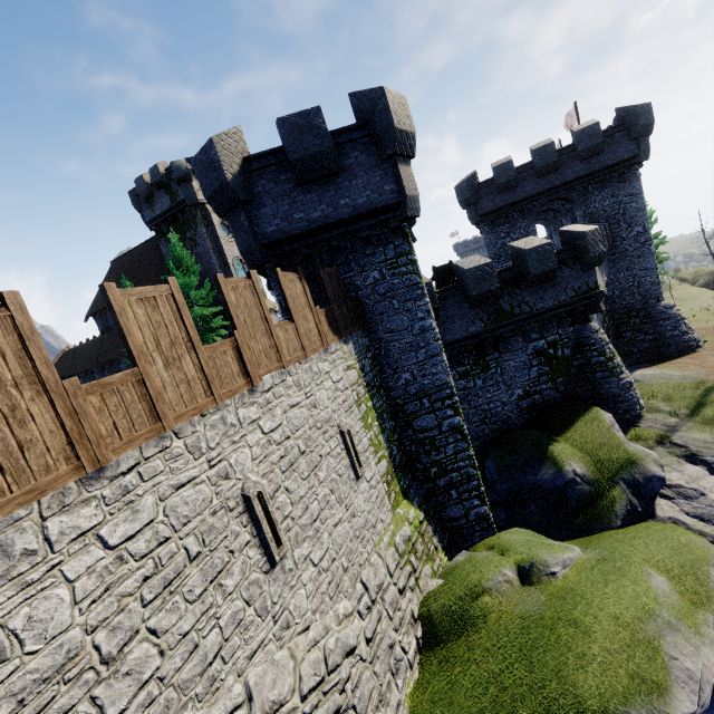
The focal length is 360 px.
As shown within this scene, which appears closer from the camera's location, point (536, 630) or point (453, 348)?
point (536, 630)

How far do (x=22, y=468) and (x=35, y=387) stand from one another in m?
0.86

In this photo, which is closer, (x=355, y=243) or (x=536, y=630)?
(x=536, y=630)

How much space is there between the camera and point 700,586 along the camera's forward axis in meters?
9.50

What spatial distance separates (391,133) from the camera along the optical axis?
10656 mm

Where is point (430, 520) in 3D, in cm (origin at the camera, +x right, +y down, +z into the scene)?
(255, 571, 1248)

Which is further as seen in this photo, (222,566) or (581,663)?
(581,663)

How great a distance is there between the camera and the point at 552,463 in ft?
49.2

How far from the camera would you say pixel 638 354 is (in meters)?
24.2

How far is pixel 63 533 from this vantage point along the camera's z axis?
12.8 feet

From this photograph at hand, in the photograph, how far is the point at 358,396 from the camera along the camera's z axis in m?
10.6

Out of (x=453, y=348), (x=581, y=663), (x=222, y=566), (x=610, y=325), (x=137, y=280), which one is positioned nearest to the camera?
(x=222, y=566)

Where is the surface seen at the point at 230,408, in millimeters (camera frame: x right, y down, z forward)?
(-2242, 918, 6320)

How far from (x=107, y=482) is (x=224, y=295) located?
3614 mm

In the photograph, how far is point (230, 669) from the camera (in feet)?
17.3

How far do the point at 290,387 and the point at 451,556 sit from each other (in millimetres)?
9586

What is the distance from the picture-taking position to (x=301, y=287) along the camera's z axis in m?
9.19

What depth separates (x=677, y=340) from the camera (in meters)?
23.0

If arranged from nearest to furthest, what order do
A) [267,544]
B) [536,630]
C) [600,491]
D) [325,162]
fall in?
[267,544], [536,630], [325,162], [600,491]

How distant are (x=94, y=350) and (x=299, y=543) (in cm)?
4412

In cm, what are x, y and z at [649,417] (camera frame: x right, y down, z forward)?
(1443, 300, 1759)

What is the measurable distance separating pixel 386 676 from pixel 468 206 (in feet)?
89.8

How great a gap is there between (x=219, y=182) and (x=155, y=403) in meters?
7.99
